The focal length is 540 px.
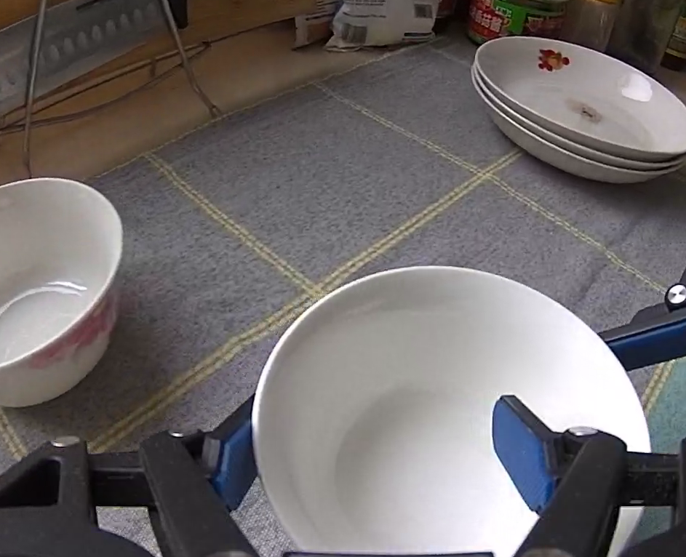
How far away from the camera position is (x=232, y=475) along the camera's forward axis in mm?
106

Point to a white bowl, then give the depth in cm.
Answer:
(431, 400), 16.9 cm

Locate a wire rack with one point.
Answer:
(35, 53)

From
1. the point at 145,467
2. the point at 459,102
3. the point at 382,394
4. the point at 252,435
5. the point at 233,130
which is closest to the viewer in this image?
the point at 145,467

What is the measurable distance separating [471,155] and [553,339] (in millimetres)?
221

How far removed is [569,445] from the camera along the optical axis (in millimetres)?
102

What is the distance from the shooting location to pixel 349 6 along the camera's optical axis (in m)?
0.434

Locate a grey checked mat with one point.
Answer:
(394, 167)

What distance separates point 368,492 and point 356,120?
285 millimetres

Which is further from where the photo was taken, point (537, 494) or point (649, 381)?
point (649, 381)

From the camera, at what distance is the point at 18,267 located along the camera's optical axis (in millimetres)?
234

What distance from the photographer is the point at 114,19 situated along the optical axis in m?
0.286

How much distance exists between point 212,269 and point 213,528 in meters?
0.206

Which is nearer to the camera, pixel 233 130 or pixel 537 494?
pixel 537 494

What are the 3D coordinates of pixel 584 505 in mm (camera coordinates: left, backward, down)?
(-36, -70, 34)

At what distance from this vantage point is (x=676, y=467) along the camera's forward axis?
0.081 metres

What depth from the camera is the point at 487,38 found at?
1.606 ft

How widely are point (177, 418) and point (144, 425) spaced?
0.014 m

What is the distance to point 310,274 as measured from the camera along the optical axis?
26.9cm

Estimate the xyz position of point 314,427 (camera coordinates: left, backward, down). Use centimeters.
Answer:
(0.8, -14.8, 4.1)
